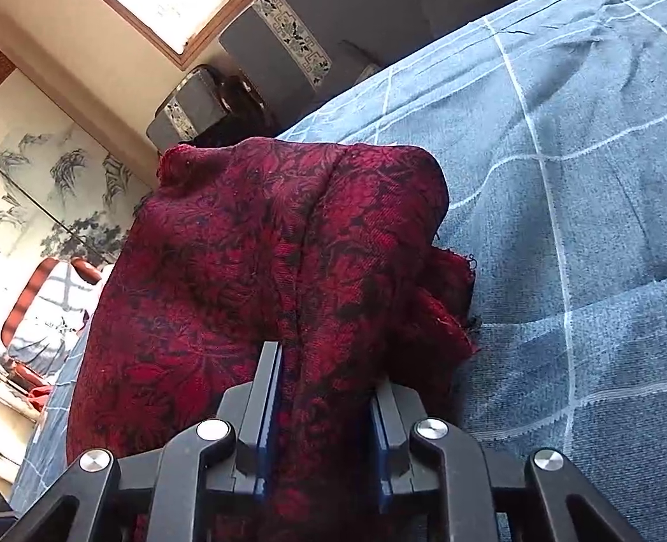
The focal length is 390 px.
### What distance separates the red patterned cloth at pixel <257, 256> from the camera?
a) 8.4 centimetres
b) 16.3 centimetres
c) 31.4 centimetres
b

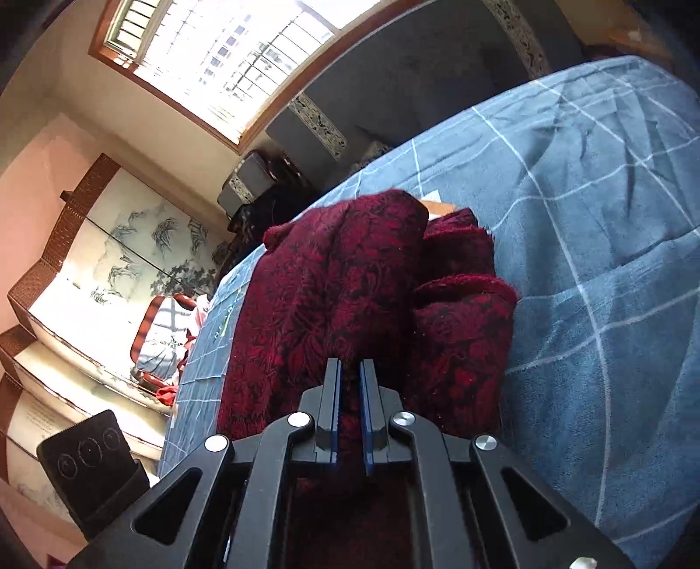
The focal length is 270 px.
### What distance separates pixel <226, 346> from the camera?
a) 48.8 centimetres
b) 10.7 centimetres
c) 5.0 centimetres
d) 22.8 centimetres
a

